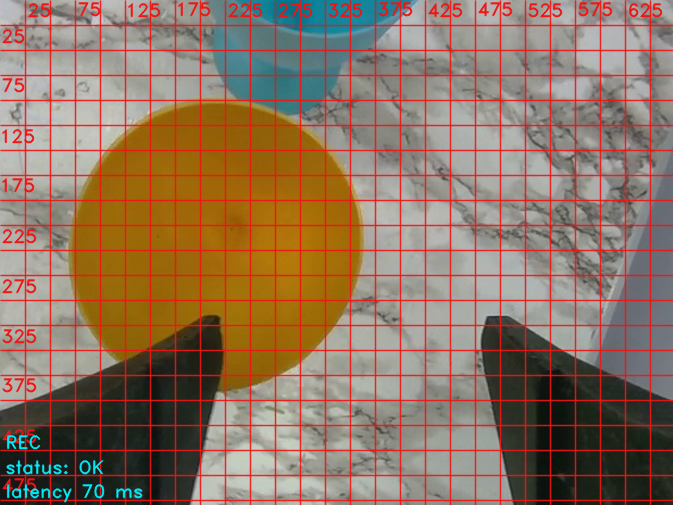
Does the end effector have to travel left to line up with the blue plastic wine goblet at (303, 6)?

Yep.

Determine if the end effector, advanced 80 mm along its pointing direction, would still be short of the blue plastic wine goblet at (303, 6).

Yep.

